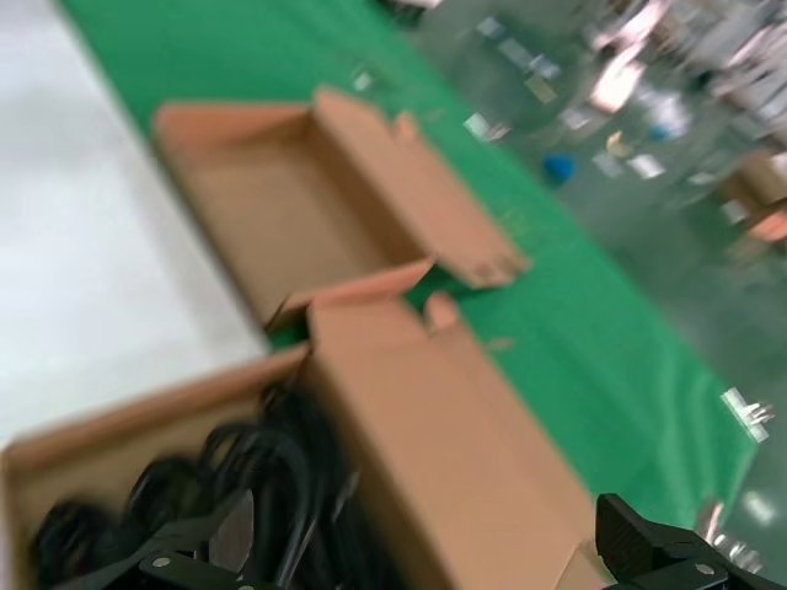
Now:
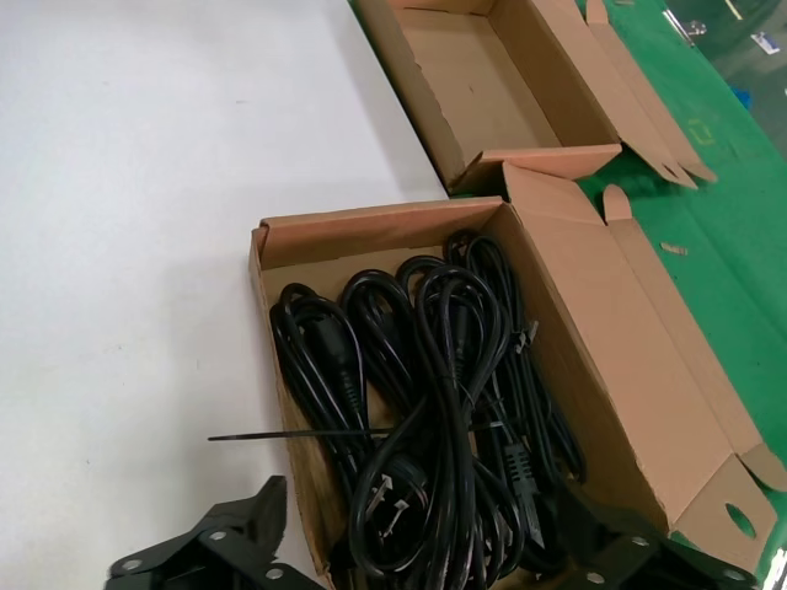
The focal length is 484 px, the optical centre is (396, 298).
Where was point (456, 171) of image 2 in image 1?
[265, 317]
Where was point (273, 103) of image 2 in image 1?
[50, 275]
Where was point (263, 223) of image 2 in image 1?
[4, 447]
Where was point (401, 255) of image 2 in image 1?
[207, 423]
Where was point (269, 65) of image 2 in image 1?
[46, 232]
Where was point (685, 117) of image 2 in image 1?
[499, 212]
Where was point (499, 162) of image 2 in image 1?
[304, 308]
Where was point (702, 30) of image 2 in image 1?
[508, 128]
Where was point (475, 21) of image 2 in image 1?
[287, 150]
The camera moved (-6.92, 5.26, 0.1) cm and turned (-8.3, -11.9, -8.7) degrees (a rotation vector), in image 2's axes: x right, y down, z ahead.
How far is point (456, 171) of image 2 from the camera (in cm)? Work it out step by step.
Match in image 1: (265, 317)
Lens distortion: small
With the camera's turn undone = (265, 317) rotated by (8.3, 11.9, 8.7) degrees = (372, 235)
Shift in x = 372 - 456 = -84 px
Pixels from centre = 372 - 396 = -24 px
Depth = (focal length × move right - pixels from centre × move ahead) / shift = (484 × (-6.92) - (-24) × 0.1) / (-84) = (-3349.28 - (-2.4)) / (-84) = -3346.88 / (-84) = 39.8 cm
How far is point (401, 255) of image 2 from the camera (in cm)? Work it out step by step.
Match in image 1: (207, 423)
Lens distortion: small
With the camera's turn undone = (207, 423) rotated by (8.3, 11.9, 8.7) degrees = (308, 325)
Shift in x = 308 - 401 = -93 px
Pixels from centre = 308 - 396 = -88 px
Depth = (focal length × move right - pixels from centre × move ahead) / shift = (484 × (-6.92) - (-88) × 0.1) / (-93) = (-3349.28 - (-8.8)) / (-93) = -3340.48 / (-93) = 35.9 cm
